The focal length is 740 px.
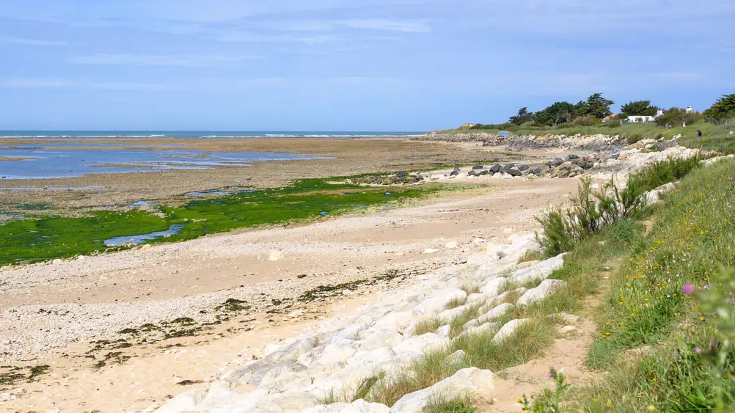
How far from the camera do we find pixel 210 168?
4793 centimetres

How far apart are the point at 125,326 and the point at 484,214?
13812mm

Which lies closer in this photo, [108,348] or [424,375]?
[424,375]

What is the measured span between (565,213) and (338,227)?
10170 millimetres

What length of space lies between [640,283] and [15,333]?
9.95 meters

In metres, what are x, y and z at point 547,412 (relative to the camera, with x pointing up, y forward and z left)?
(-1.00, 3.61, -0.87)

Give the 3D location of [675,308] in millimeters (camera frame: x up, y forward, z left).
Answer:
(-817, 5969, -2455)

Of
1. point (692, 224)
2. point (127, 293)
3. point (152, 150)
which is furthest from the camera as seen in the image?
point (152, 150)

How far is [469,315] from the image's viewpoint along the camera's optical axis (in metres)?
8.95

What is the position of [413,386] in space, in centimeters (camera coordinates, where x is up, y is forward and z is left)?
(-164, 669, -41)

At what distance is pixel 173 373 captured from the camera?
32.8ft

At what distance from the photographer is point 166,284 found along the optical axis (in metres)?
15.2

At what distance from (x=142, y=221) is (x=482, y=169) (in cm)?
2103

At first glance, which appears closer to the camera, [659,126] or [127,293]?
[127,293]

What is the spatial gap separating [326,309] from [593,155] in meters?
35.7

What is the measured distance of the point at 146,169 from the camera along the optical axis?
151ft

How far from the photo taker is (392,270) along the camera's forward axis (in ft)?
52.1

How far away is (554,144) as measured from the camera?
6669cm

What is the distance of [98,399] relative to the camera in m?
9.11

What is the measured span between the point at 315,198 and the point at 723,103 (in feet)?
120

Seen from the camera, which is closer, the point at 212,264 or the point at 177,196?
the point at 212,264

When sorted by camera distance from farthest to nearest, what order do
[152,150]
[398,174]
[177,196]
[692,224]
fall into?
[152,150] > [398,174] > [177,196] > [692,224]

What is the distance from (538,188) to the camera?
3102 cm
